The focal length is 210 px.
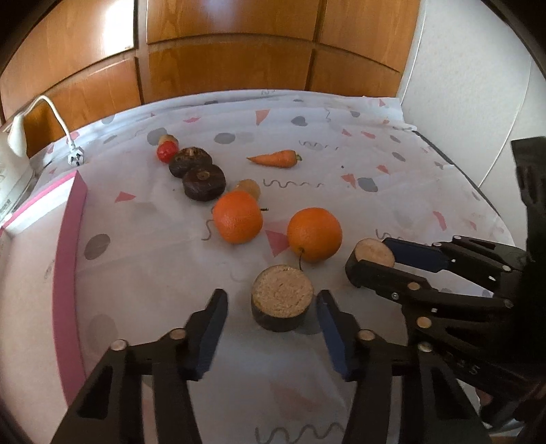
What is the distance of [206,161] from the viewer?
0.207 m

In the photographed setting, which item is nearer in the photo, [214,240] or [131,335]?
[131,335]

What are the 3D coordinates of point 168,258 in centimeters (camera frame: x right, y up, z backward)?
(-7.7, -1.5, -14.4)

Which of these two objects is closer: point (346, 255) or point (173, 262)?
point (173, 262)

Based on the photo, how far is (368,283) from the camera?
12.5 cm

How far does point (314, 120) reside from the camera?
32.7 centimetres

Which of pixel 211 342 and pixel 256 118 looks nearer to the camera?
pixel 211 342

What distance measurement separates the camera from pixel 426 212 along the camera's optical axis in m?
0.219

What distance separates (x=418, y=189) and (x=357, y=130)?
17.4 centimetres

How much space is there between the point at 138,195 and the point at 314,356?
0.212 m

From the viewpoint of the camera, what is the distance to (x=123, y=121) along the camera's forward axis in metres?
0.279

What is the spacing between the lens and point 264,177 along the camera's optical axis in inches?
8.70

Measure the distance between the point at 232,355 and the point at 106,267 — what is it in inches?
4.75

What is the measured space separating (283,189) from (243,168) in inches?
2.15

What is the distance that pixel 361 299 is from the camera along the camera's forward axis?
14.0 cm

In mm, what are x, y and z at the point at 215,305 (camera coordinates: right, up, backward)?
(-28, -34, -98)

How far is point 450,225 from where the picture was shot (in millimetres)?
210

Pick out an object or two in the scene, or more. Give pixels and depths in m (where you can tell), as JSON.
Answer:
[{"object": "carrot", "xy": [275, 159], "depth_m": 0.229}, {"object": "red fruit", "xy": [167, 151], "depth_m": 0.210}, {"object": "pink-edged tray", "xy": [70, 239]}]
